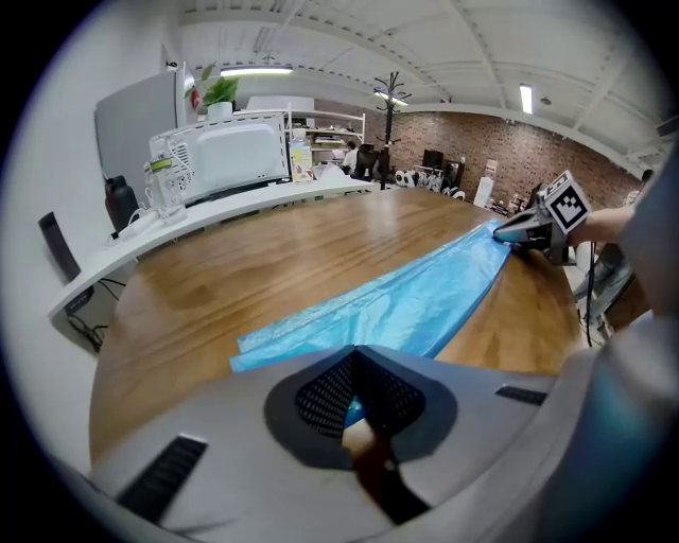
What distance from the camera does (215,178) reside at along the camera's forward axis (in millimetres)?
379

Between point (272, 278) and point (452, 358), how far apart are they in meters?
0.193

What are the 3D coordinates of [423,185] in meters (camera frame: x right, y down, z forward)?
(1.746, -1.927, 3.352)

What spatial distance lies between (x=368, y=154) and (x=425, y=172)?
6.109 ft

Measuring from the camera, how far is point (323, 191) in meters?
0.431

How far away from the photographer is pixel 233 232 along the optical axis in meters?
0.265

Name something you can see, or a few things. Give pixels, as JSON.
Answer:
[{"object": "blue plastic bag", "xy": [403, 301]}]

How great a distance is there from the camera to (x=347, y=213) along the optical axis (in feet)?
1.109

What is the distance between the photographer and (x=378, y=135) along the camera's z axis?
158.65 inches

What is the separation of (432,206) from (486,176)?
4331 mm

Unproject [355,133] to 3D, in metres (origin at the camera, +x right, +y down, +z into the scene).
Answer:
(0.141, -3.176, 3.152)

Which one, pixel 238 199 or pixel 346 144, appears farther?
pixel 346 144

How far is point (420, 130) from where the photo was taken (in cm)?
336.6

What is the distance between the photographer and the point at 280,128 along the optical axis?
1.395ft

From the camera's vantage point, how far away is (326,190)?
1.428 feet

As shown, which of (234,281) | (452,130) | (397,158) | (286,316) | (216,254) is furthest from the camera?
(397,158)

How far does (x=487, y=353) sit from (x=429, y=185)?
4135 millimetres

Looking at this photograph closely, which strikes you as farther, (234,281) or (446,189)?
(446,189)
